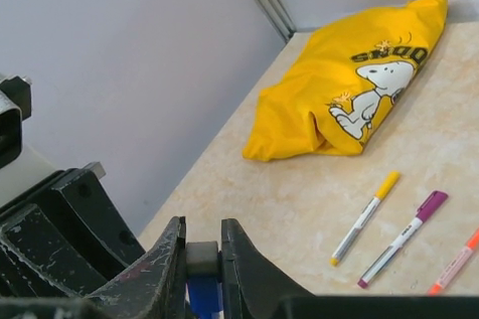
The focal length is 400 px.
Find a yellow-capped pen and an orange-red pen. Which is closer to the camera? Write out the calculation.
Yellow-capped pen: at (393, 175), depth: about 48.9 cm
Orange-red pen: at (467, 251), depth: about 38.5 cm
Depths: 38.5 < 48.9
Closer to the camera: orange-red pen
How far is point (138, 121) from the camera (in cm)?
79.6
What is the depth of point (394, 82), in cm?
54.2
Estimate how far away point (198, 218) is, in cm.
69.9
